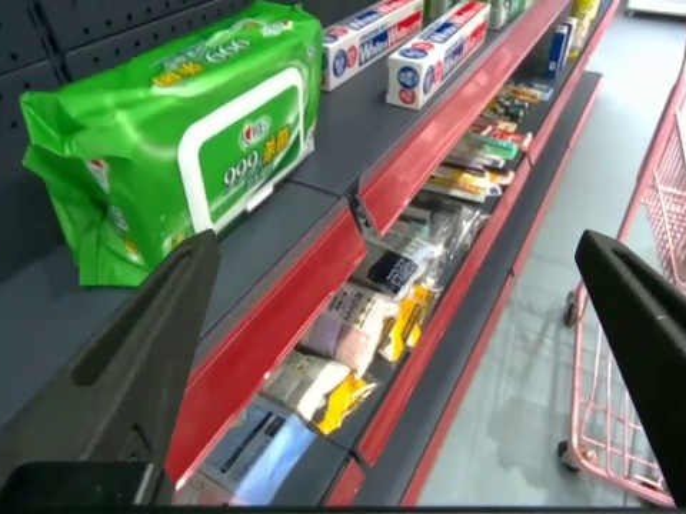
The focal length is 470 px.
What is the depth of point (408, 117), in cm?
42.8
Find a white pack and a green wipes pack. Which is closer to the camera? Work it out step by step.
White pack: pixel (425, 63), depth ~ 41.5 cm
Green wipes pack: pixel (167, 140), depth ~ 23.7 cm
Comparison: 23.7 < 41.5
Closer: green wipes pack
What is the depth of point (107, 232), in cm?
26.5
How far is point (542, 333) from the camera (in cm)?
138.1
